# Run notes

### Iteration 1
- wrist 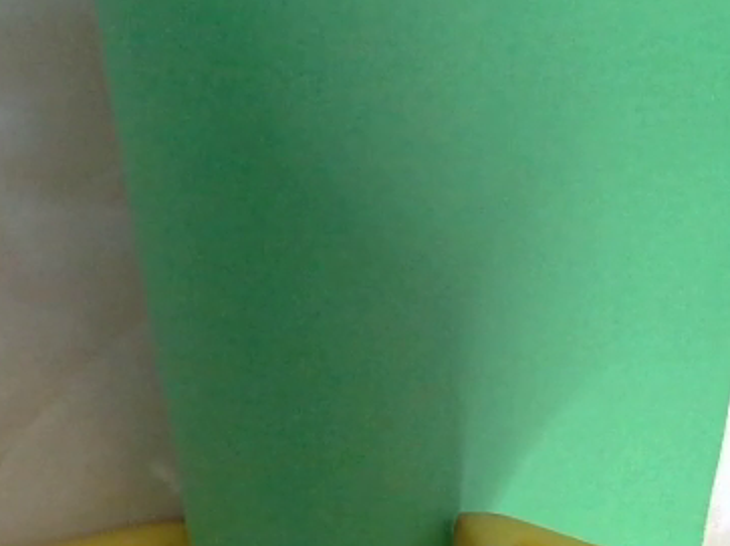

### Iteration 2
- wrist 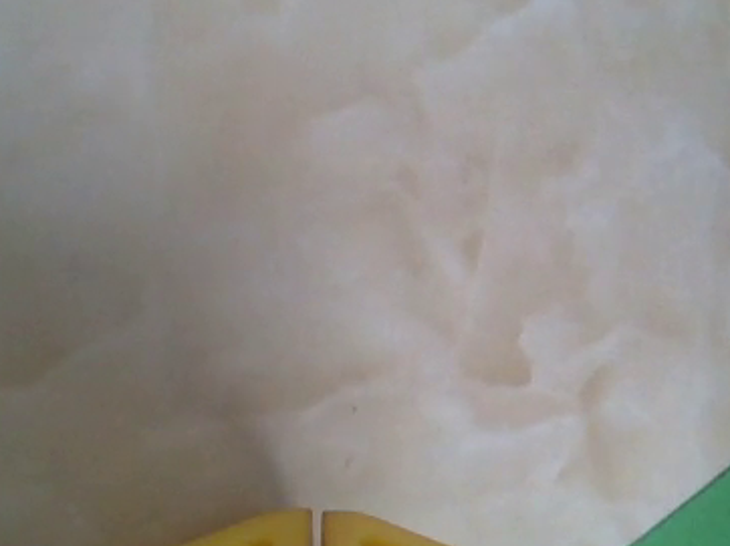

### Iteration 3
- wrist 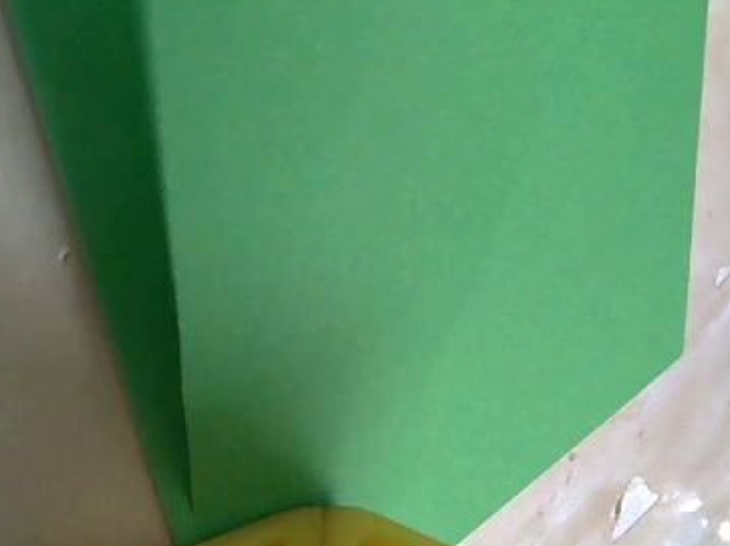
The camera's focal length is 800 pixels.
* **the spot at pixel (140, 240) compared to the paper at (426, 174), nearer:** spot at pixel (140, 240)
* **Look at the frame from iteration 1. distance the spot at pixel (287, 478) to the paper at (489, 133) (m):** 0.04
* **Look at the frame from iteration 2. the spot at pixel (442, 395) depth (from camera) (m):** 0.11
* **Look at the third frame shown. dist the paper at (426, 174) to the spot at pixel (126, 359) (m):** 0.04
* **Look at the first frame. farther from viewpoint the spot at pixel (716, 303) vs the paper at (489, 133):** spot at pixel (716, 303)
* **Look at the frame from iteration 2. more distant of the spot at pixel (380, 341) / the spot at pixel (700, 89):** spot at pixel (700, 89)
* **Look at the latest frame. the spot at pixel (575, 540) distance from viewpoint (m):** 0.14
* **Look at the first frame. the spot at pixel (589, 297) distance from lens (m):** 0.10
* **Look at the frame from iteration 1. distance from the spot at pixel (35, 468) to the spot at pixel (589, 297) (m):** 0.07
